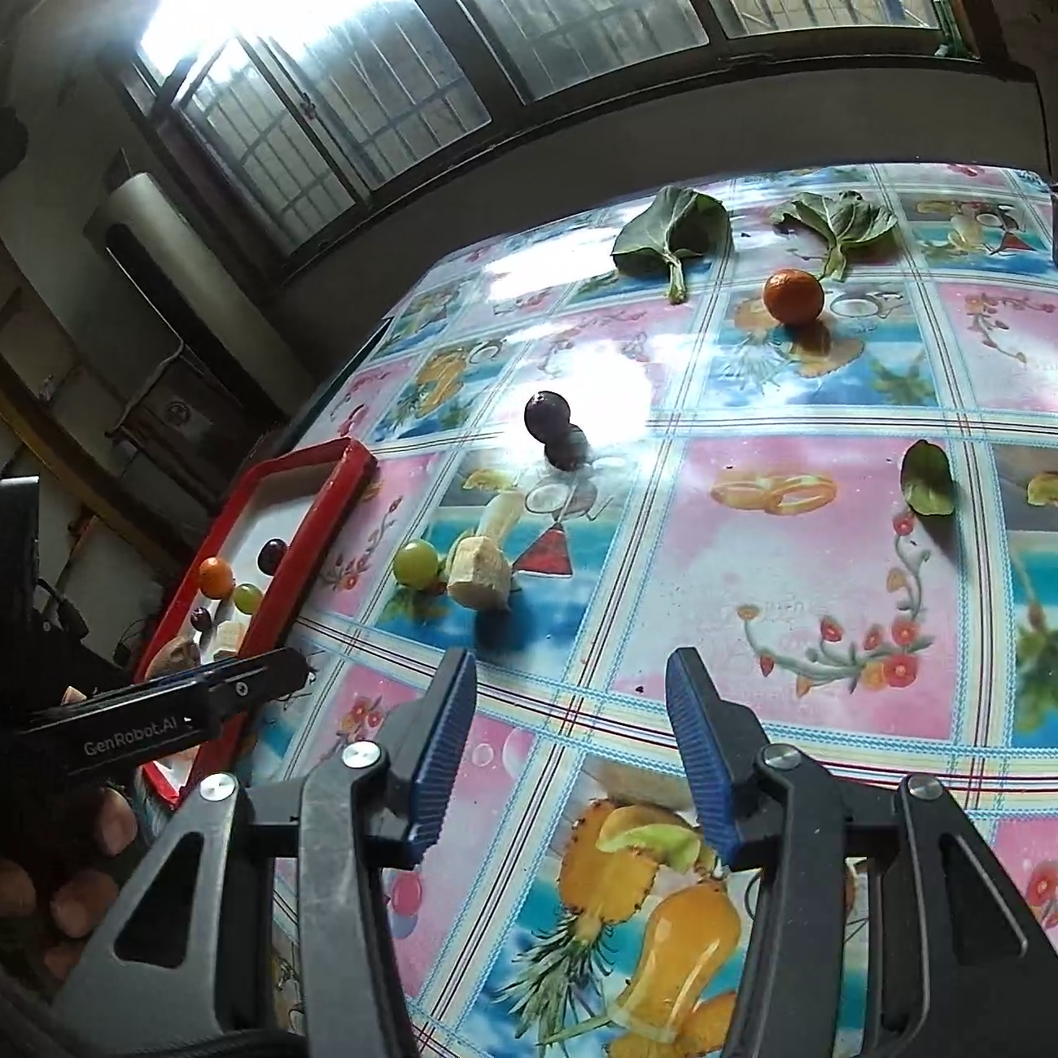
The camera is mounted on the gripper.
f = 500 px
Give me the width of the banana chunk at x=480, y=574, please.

It measures about 2.7 centimeters.

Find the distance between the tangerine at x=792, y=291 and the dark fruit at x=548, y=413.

Somewhere around 15.4 centimeters.

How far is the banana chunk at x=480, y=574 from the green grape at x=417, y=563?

I get 5.2 centimeters.

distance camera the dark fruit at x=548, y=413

About 26.1 centimeters from the camera.

